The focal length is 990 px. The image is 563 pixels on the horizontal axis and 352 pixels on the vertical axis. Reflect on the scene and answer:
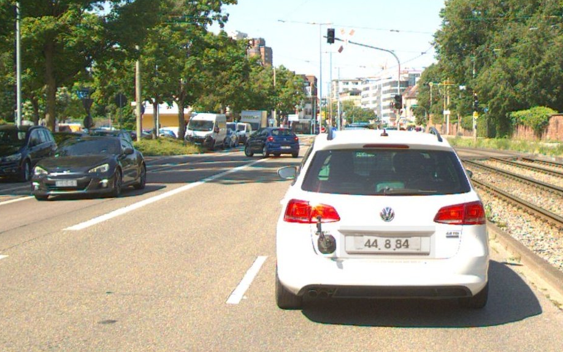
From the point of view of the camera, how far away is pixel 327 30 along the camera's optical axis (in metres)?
52.2

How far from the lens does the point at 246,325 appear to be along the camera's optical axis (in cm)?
754

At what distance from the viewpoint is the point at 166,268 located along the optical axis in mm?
10571

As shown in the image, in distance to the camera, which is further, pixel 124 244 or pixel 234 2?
pixel 234 2

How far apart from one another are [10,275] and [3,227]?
5.29 m

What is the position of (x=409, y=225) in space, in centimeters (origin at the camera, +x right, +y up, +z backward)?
(91, -34, -700)

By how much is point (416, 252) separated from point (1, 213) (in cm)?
1272

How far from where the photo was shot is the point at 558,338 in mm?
6993

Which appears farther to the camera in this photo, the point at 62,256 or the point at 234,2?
the point at 234,2

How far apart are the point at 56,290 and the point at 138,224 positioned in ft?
20.0

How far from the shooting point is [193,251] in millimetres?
11853

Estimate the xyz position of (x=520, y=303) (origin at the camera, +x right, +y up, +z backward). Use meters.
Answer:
(2.06, -1.05, -8.44)

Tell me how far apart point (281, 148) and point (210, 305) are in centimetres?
3933

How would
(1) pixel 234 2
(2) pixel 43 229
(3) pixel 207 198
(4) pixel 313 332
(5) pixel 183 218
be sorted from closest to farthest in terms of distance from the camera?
(4) pixel 313 332 < (2) pixel 43 229 < (5) pixel 183 218 < (3) pixel 207 198 < (1) pixel 234 2

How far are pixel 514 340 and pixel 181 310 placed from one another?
271cm

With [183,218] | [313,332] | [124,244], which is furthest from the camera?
[183,218]

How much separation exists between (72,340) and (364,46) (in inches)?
1824

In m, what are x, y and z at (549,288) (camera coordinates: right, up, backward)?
(2.52, -1.02, -9.20)

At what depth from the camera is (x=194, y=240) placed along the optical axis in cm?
1302

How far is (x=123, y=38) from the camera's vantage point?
45.4 metres

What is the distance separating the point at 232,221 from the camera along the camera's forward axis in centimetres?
1555

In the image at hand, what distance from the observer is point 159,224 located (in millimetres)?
15288

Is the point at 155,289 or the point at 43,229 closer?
the point at 155,289
